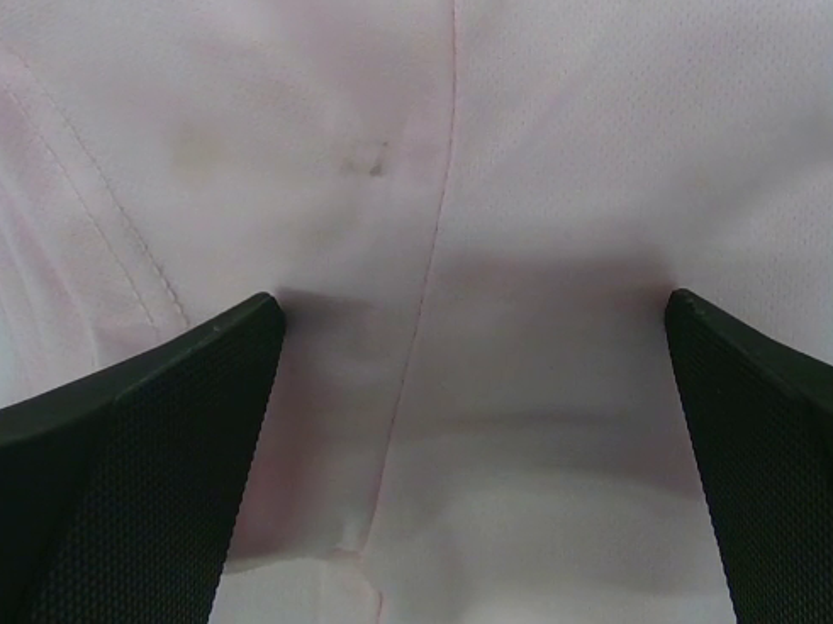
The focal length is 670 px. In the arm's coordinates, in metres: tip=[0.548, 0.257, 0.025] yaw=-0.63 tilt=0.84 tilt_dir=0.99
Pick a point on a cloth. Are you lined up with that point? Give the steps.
Cloth: pixel (467, 82)
Spot straight below the gripper: (469, 308)
Gap right in the picture ~ 0.000 m
Gap up in the picture ~ 0.049 m
Picture right, in the arm's axes = (cos(yaw), sin(yaw)) = (cos(-0.63), sin(-0.63)) = (0.808, -0.589)
Picture up, in the arm's axes = (-sin(yaw), cos(yaw)) = (0.589, 0.808)
Move = gap right * picture right + gap up * picture up = 0.000 * (0.808, -0.589) + 0.049 * (0.589, 0.808) = (0.029, 0.040) m
Target = tip + move = (0.548, 0.257) + (0.029, 0.040) = (0.577, 0.297) m
Distance to move = sqrt(0.029**2 + 0.040**2) = 0.049 m
Lined up (within 0.02 m)? 0.049 >= 0.02, so no
